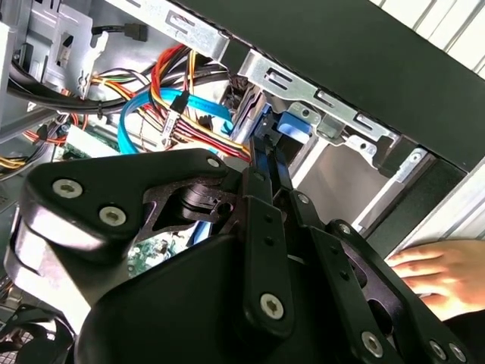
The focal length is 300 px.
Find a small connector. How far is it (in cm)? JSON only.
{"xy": [137, 32], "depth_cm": 27.1}
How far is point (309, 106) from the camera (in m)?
0.15
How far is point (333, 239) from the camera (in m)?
0.10
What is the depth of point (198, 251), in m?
0.08
